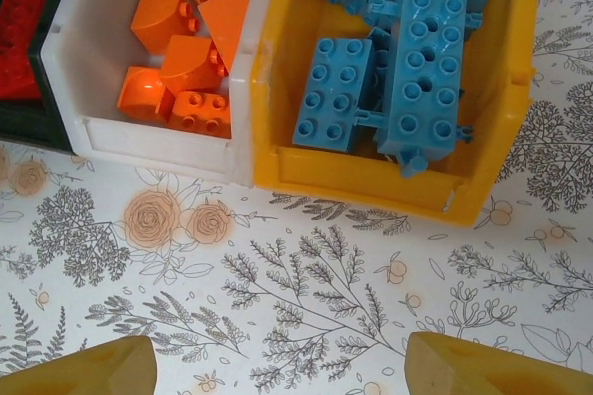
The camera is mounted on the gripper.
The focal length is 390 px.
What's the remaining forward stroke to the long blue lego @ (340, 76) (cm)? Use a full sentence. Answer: The forward offset of the long blue lego @ (340, 76) from the gripper's fingertips along the tool axis is 14.7 cm.
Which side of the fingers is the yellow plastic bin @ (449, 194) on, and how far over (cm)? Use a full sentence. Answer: Seen from the wrist camera, the yellow plastic bin @ (449, 194) is offset from the fingertips by 8.6 cm to the right.
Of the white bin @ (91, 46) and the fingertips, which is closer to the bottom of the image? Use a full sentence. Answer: The fingertips are closer to the bottom edge than the white bin @ (91, 46).
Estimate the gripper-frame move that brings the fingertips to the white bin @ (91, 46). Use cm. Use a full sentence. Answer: Measured from the fingertips in the tool frame, the white bin @ (91, 46) lies 11.1 cm to the left, 5.9 cm up and 18.2 cm forward.
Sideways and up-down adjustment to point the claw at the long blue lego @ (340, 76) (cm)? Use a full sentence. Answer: To point right at the long blue lego @ (340, 76), I need to shift 3.4 cm to the right and 4.5 cm up.
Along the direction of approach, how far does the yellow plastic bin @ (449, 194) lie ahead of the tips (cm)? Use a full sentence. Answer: The forward offset of the yellow plastic bin @ (449, 194) from the gripper's fingertips along the tool axis is 10.7 cm.
